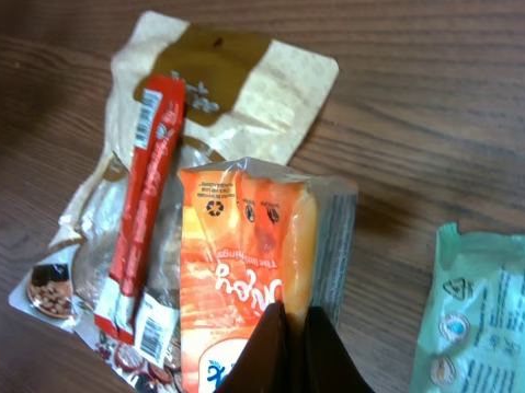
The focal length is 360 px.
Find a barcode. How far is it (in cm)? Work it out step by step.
Position in the image: (151, 96)
Edges: (142, 148), (153, 91)
Apparent size = √((153 - 142)² + (148 - 91)²) = 58 px
Real size ≈ 3.3 cm
Depth = focal length · real size / apparent size = 360 · 3.3 / 58 = 20.5 cm
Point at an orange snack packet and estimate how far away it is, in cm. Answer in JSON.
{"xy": [267, 216], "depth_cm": 9.6}
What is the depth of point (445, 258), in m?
0.150
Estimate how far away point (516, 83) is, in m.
0.156
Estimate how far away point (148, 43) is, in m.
0.237
